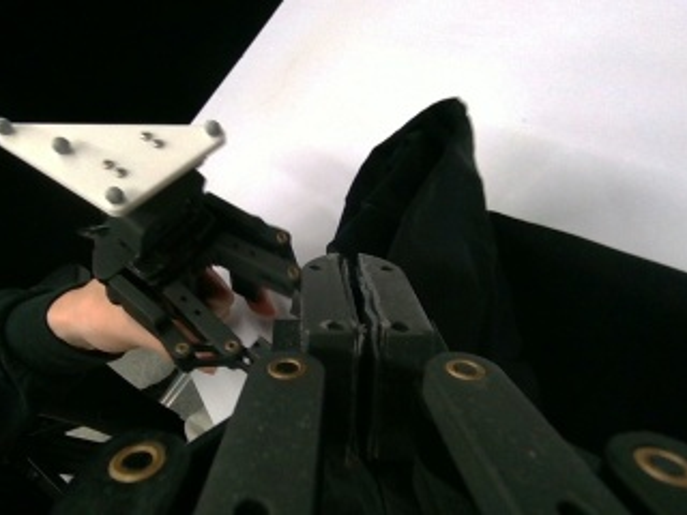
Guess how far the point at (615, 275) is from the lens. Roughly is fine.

The camera is 19 centimetres from the point at (615, 275).

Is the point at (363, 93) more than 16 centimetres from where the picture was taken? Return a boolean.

true

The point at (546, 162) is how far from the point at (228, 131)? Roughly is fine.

Approximately 34 centimetres.

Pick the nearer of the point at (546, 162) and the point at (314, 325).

The point at (314, 325) is closest.

